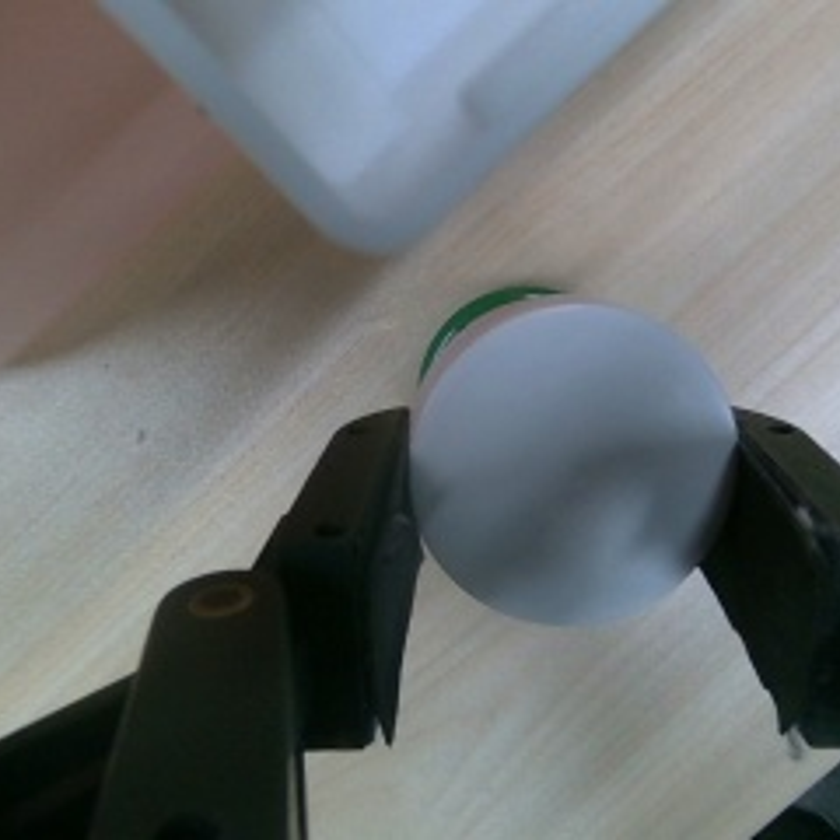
The estimated depth of the small round bottle from the camera is 9.1 cm.
The true width of the small round bottle is 4.0 cm.
